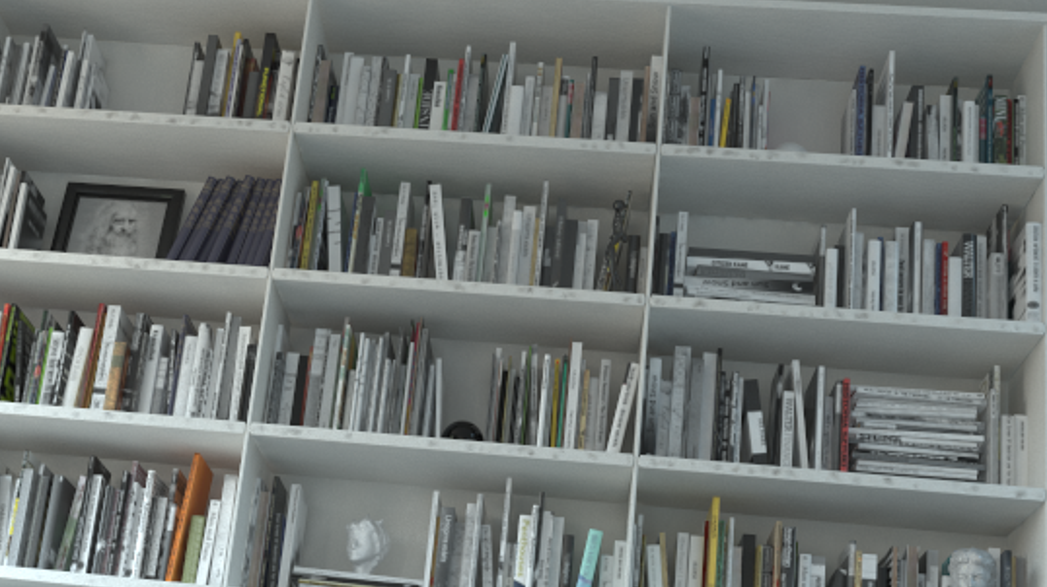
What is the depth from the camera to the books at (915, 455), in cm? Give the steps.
Opposite edges: (852, 456), (980, 459)
True size across the view ≈ 28.3 cm
Size in pixels = √((980 - 852)² + (459 - 456)²) = 128 px
Focal length ≈ 1730 px
Distance = focal length · true size / size in pixels = 1730 · 28.3 / 128 = 382.5 cm
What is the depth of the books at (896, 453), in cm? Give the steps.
Opposite edges: (852, 452), (979, 450)
True size across the view ≈ 28.0 cm
Size in pixels = √((979 - 852)² + (452 - 450)²) = 127 px
Distance = focal length · true size / size in pixels = 1730 · 28.0 / 127 = 381.4 cm
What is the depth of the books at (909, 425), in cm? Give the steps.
Opposite edges: (854, 421), (979, 426)
True size across the view ≈ 27.8 cm
Size in pixels = √((979 - 854)² + (426 - 421)²) = 125 px
Distance = focal length · true size / size in pixels = 1730 · 27.8 / 125 = 384.8 cm
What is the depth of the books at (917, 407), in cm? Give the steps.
Opposite edges: (852, 402), (982, 406)
True size across the view ≈ 29.0 cm
Size in pixels = √((982 - 852)² + (406 - 402)²) = 130 px
Distance = focal length · true size / size in pixels = 1730 · 29.0 / 130 = 385.9 cm
